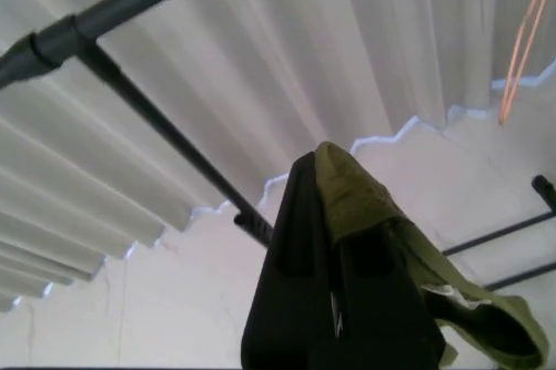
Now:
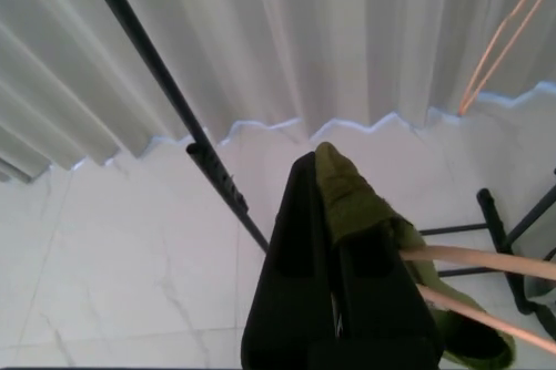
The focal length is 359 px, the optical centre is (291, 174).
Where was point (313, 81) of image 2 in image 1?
[331, 116]
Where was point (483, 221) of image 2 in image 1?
[548, 209]
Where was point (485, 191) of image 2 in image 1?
[540, 177]
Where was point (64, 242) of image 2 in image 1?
[133, 331]
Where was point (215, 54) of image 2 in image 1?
[233, 117]
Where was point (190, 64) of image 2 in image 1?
[211, 133]
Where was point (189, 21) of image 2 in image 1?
[201, 94]
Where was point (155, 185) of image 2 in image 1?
[205, 254]
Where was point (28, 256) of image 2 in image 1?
[102, 353]
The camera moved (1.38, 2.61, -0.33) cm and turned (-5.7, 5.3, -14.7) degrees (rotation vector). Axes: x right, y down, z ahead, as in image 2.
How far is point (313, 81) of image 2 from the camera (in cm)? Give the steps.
Same point in image 1: (331, 116)
Lens distortion: small
Without the rotation = (331, 116) rotated by (5.7, -5.3, 14.7) degrees = (317, 88)
Disparity in y = 88 - 81 = 7 px, too small to triangulate
Depth: about 130.8 cm
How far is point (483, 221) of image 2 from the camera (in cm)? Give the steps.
Same point in image 1: (548, 209)
Lens distortion: small
Without the rotation = (548, 209) rotated by (5.7, -5.3, 14.7) degrees = (487, 228)
Disparity in y = 228 - 221 = 7 px, too small to triangulate
Depth: about 120.9 cm
